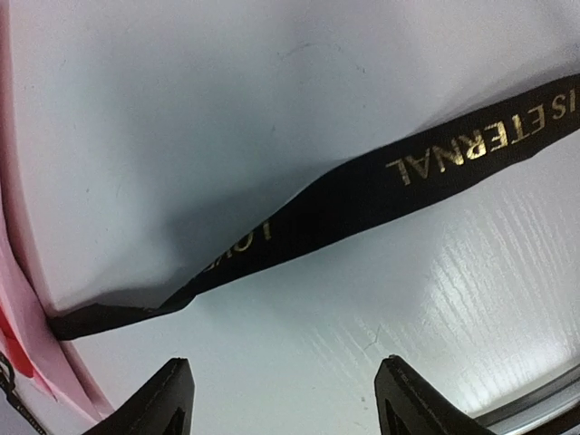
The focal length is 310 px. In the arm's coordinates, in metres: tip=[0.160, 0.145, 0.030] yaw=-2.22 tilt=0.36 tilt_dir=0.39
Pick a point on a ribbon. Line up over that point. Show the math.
Ribbon: at (362, 194)
Where the gripper would land: (316, 313)
Offset right in the picture ≈ 0.016 m
Offset up in the picture ≈ 0.053 m
Picture right, in the arm's axes = (cos(yaw), sin(yaw)) = (cos(-2.22), sin(-2.22)) = (-0.605, -0.797)
Picture up, in the arm's axes = (-sin(yaw), cos(yaw)) = (0.797, -0.605)
Move = offset right × picture right + offset up × picture up = 0.016 × (-0.605, -0.797) + 0.053 × (0.797, -0.605) = (0.033, -0.045) m
Goal = tip + move = (0.160, 0.145) + (0.033, -0.045) = (0.193, 0.100) m
Length of the move = √(0.033² + (-0.045)²) = 0.056 m
Lined up already (within 0.02 m)? 0.056 ≥ 0.02, so no
